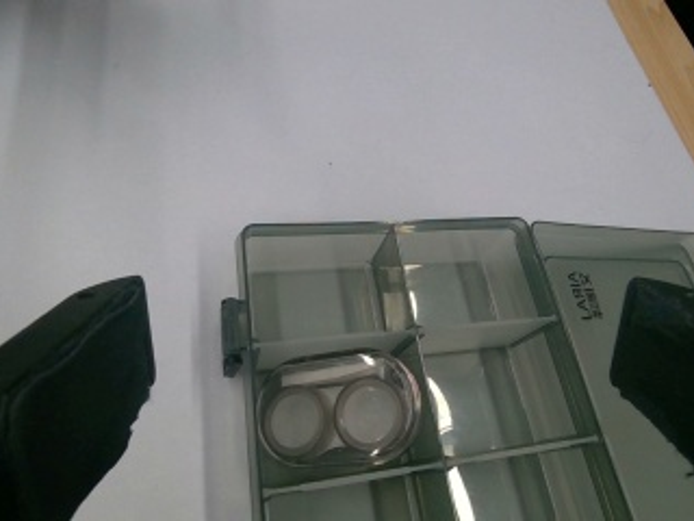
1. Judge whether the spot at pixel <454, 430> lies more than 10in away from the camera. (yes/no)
no
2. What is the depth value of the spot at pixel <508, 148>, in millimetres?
295mm
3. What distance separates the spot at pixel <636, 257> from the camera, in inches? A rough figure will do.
10in
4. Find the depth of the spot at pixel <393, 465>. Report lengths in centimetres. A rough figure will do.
17cm
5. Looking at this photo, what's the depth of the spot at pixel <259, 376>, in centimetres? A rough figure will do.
17cm
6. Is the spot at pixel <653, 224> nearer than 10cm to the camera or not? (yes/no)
no
